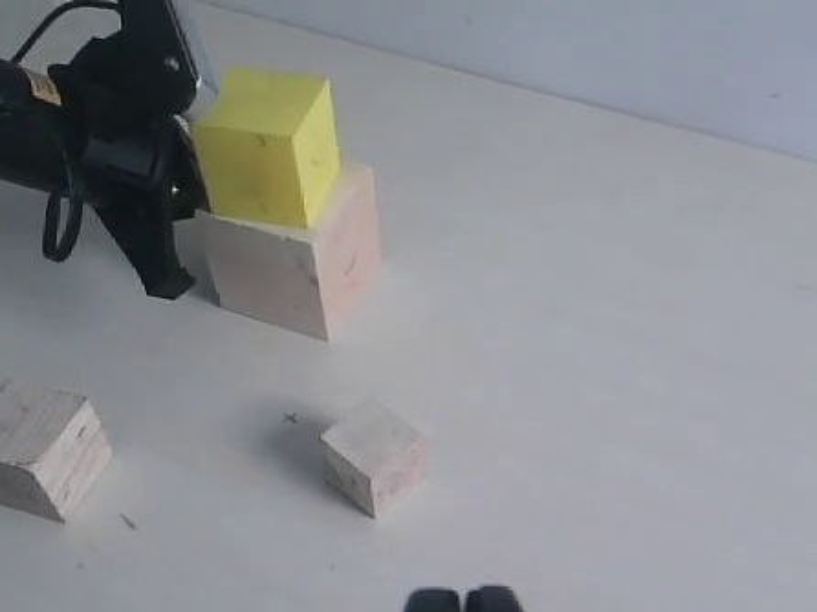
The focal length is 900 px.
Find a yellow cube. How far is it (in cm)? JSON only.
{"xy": [264, 142], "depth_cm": 47.8}
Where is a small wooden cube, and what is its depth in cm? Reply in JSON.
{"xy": [33, 449], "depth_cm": 45.7}
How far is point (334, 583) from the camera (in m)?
0.464
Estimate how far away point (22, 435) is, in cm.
46.3
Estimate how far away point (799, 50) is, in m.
0.631
